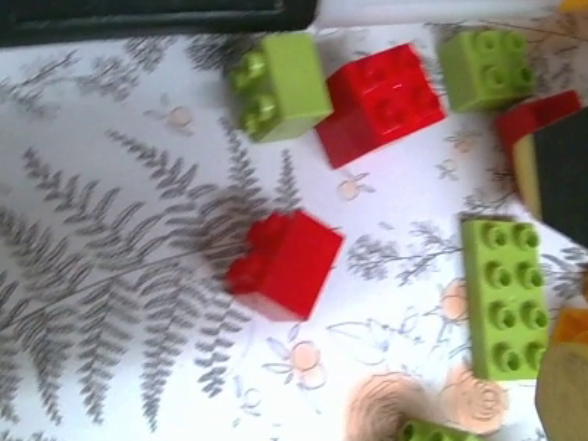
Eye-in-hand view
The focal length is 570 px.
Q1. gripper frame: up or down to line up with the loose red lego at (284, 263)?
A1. down

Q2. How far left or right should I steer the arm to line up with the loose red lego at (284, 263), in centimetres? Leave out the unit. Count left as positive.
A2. -1.1

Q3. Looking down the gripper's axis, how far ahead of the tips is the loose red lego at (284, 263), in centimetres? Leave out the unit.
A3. 8.1

